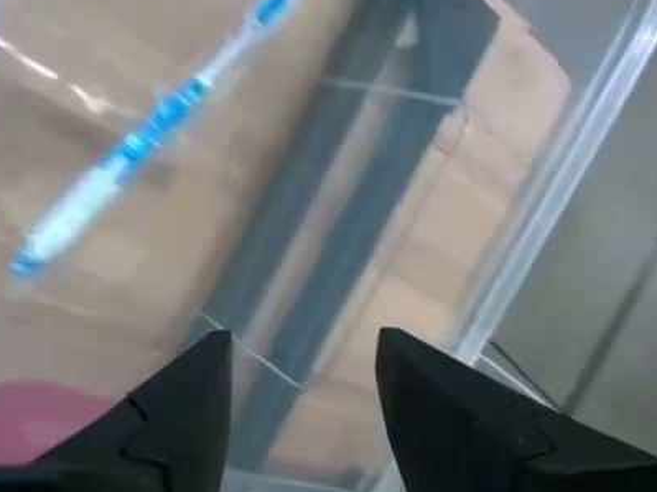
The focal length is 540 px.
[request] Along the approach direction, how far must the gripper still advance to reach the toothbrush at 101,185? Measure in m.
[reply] Roughly 0.151 metres ahead of the tips.
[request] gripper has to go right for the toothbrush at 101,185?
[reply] no
